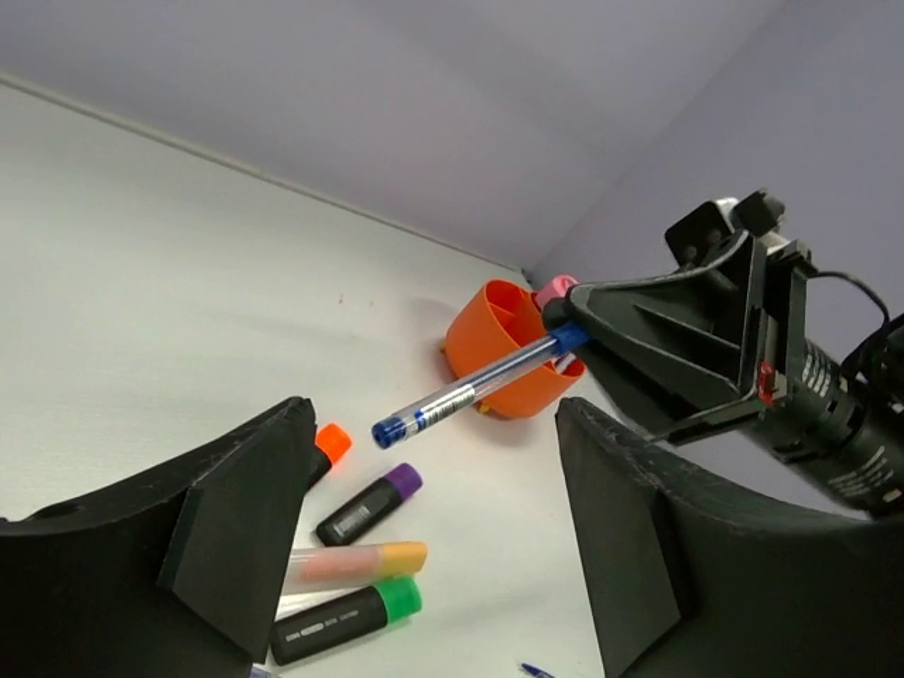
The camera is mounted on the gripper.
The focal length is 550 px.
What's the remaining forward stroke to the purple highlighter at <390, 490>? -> To be level with the purple highlighter at <390, 490>, the gripper must still advance 3.9 in.
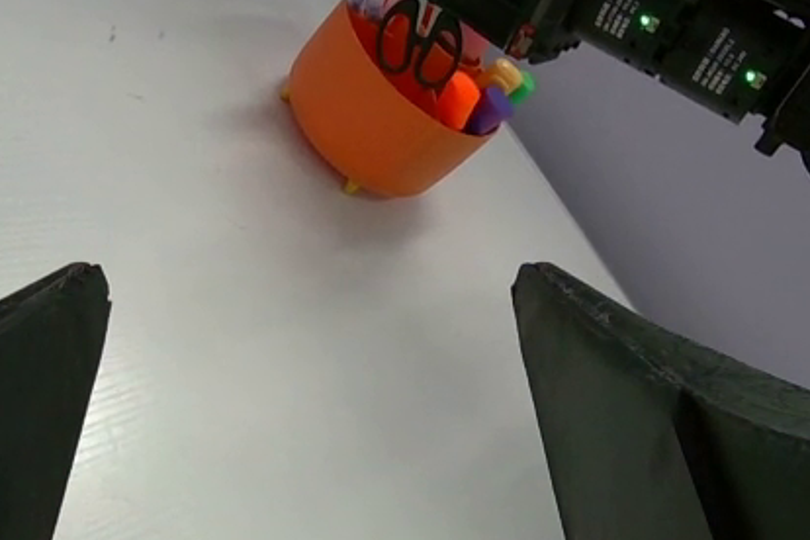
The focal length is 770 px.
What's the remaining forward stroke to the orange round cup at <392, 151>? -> To be level with the orange round cup at <392, 151>, the gripper must still advance 10.7 in.
